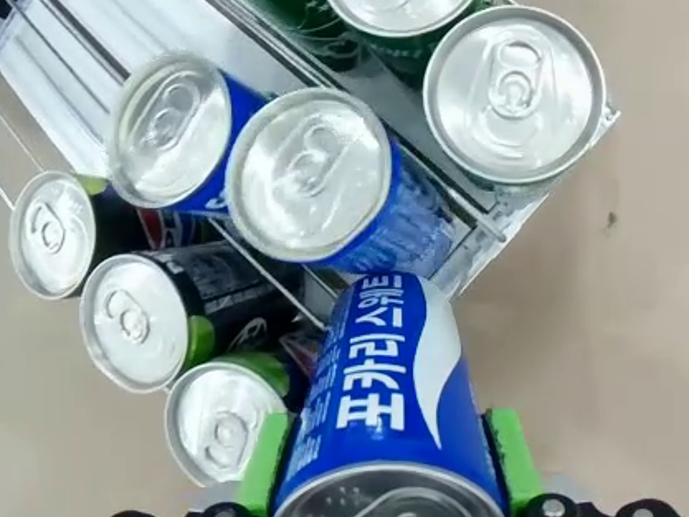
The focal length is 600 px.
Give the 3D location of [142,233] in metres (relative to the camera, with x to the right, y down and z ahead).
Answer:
(-0.088, -0.011, 0.249)

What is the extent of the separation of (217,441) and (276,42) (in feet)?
0.724

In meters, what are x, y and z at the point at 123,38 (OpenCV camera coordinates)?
(-0.146, -0.141, 0.351)

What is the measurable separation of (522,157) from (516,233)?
14.0cm

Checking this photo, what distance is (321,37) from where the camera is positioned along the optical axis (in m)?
0.237

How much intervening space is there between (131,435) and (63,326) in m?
0.088

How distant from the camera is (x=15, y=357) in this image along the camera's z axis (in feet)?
1.297

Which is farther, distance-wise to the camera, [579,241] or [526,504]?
[579,241]

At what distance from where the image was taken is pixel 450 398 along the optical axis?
128 mm

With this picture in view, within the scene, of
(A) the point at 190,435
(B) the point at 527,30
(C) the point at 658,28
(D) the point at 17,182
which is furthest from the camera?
(D) the point at 17,182

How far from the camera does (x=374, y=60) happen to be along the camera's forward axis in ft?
0.927

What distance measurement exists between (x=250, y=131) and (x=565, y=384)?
215mm

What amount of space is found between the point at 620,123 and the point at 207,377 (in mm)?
234

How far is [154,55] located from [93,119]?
0.195 feet

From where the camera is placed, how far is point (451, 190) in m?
0.300

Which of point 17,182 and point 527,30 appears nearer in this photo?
point 527,30

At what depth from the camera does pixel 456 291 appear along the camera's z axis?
0.991 ft

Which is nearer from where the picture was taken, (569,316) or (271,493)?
(271,493)

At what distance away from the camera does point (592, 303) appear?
0.947ft

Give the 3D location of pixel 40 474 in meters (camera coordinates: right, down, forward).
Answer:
(-0.237, 0.165, 0.397)

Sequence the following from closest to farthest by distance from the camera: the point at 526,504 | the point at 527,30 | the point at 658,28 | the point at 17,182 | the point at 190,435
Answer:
the point at 526,504, the point at 527,30, the point at 190,435, the point at 658,28, the point at 17,182

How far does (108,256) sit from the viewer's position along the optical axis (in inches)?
8.99

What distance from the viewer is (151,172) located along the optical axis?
0.189 m
